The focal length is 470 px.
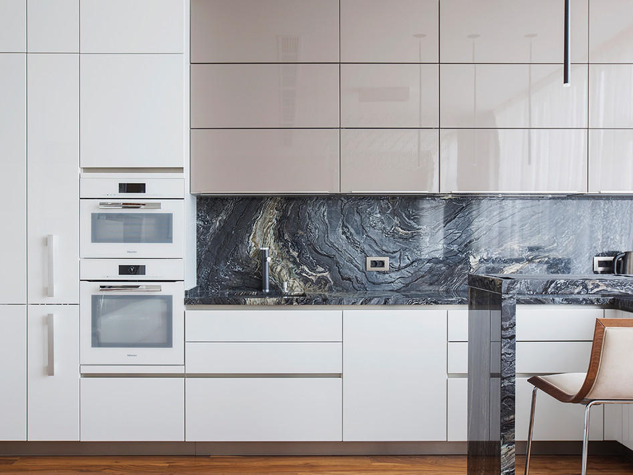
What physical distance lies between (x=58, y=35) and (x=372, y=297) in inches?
85.3

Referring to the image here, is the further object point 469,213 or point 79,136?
point 469,213

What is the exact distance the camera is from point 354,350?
250 cm

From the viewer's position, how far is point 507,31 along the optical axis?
266 cm

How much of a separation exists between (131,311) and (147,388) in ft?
1.34

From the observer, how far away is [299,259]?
305cm

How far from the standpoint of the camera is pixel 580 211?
3033mm

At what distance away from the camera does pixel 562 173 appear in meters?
2.66

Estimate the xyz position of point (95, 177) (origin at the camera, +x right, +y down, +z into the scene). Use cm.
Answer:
(-117, -32, 251)

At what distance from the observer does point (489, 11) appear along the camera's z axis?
8.70ft

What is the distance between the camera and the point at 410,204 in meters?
3.05

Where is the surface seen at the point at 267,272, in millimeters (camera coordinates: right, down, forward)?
(-303, 219, 2950)

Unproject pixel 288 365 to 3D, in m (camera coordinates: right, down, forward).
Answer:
(-0.15, 0.68, 2.50)

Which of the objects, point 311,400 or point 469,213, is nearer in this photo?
point 311,400

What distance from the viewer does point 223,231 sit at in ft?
9.99

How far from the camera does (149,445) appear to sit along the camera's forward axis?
2568mm

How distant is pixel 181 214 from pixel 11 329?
1076 millimetres

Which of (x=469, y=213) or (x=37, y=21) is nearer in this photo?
(x=37, y=21)

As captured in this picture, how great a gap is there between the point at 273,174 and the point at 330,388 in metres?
1.20

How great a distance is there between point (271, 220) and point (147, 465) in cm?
154

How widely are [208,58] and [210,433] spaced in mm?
2053
